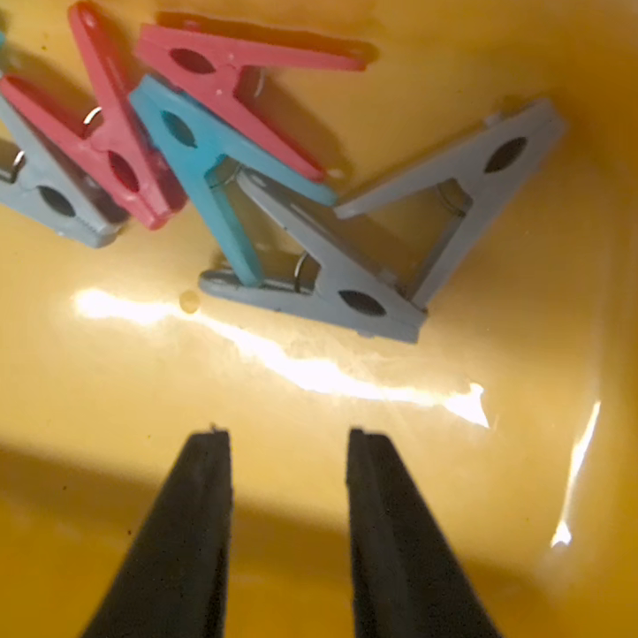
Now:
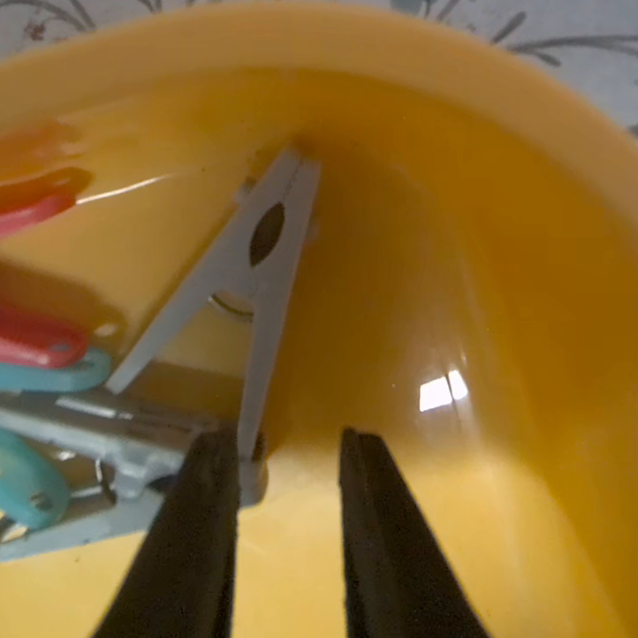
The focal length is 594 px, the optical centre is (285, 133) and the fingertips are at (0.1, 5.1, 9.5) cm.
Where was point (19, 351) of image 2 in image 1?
[288, 155]
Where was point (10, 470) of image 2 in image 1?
[242, 235]
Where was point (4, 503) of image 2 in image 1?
[230, 255]
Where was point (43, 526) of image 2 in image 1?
[249, 284]
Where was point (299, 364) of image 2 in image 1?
[470, 267]
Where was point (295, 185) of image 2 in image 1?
[543, 130]
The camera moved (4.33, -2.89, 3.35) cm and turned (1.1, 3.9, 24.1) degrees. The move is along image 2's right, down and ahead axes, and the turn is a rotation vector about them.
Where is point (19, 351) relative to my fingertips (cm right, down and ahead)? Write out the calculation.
Match in image 1: (288, 155)
Lens distortion: small
Without the rotation = (288, 155) rotated by (-1.1, -3.9, -24.1) degrees = (260, 171)
Disparity in x = 260 − 19 = 241 px
Pixels from centre = 260 − 285 = -25 px
Depth = (focal length × move right − pixels from centre × move ahead) ÷ disparity = (594 × 4.33 − (-25) × 3.35) ÷ 241 = (2572.02 − (-83.75)) ÷ 241 = 2655.77 ÷ 241 = 11.0 cm
Right of the camera ≈ -4.9 cm
Down from the camera ≈ 3.8 cm
Offset = (right, down, depth) − fingertips = (-4.9, 3.8, 11.0) − (0.1, 5.1, 9.5) = (-5.0, -1.3, 1.5) cm
Between the fingers? no
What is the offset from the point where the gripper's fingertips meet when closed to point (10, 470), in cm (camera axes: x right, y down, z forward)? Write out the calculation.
Match in image 1: (242, 235)
Lens distortion: small
Without the rotation = (242, 235) rotated by (-1.1, -3.9, -24.1) degrees = (250, 264)
Disparity in x = 250 − 10 = 240 px
Pixels from centre = 250 − 285 = -35 px
Depth = (focal length × move right − pixels from centre × move ahead) ÷ disparity = (594 × 4.33 − (-35) × 3.35) ÷ 240 = (2572.02 − (-117.25)) ÷ 240 = 2689.27 ÷ 240 = 11.2 cm
Right of the camera ≈ -5.2 cm
Down from the camera ≈ 5.9 cm
Offset = (right, down, depth) − fingertips = (-5.2, 5.9, 11.2) − (0.1, 5.1, 9.5) = (-5.3, 0.8, 1.7) cm
Between the fingers? no
